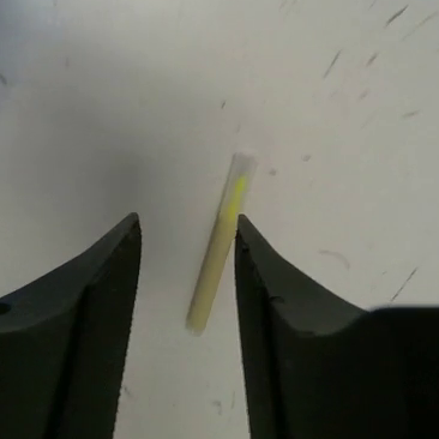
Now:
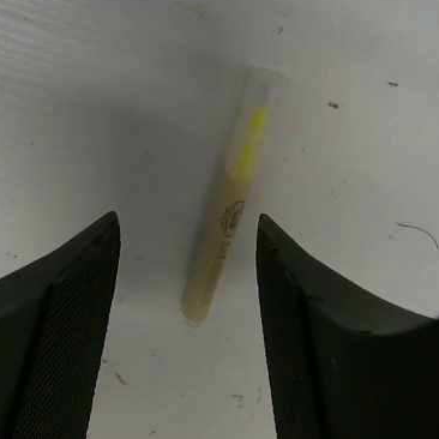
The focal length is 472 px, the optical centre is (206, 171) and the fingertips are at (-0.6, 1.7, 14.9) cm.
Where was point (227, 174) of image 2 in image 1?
[221, 220]
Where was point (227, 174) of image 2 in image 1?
[221, 220]
